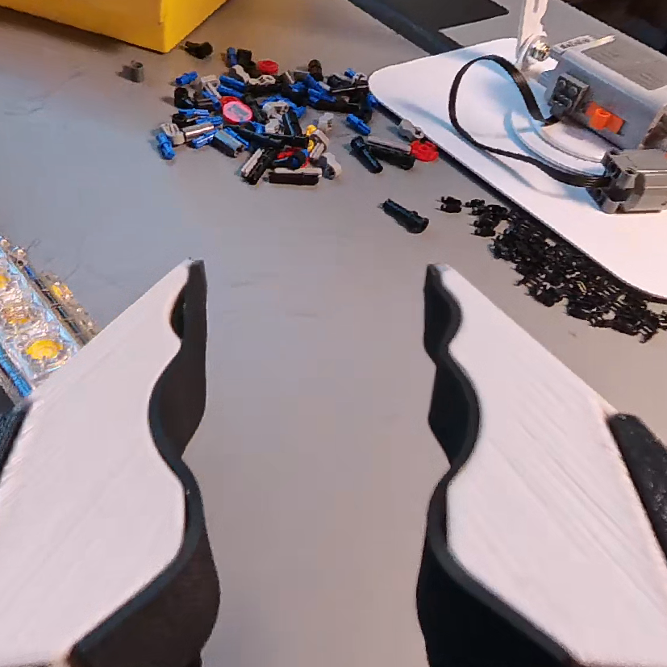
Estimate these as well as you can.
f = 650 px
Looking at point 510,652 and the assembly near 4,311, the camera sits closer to point 510,652.
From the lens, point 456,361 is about 4.1 in away.
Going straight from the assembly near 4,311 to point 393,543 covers 5.4 in.
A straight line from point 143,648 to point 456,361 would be 2.4 in long.
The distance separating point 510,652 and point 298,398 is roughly 6.7 in.
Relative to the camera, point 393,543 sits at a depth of 8.0 in.
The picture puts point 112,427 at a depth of 3.5 in.
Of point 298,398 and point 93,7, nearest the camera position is point 298,398.
